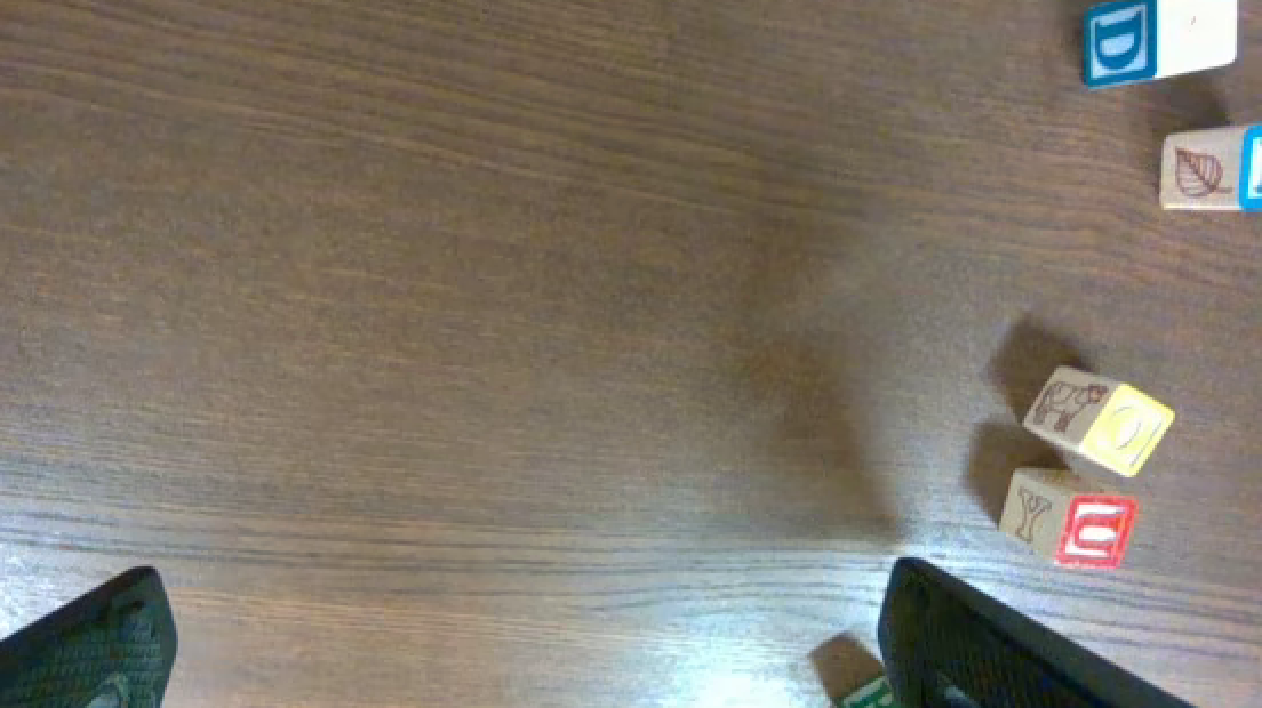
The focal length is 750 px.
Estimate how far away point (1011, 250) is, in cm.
30.1
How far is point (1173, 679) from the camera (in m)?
0.354
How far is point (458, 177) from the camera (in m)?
0.271
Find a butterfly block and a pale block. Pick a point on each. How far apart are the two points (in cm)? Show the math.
Butterfly block: pixel (1071, 519), depth ≈ 29.3 cm
Pale block: pixel (1208, 156), depth ≈ 28.1 cm
Offset in the image plane ≈ 14.9 cm
Depth offset = 29.3 - 28.1 = 1.2 cm
Straight-line distance = √(offset in the image plane² + depth offset²) = √(14.9² + 1.2²) = 14.9 cm
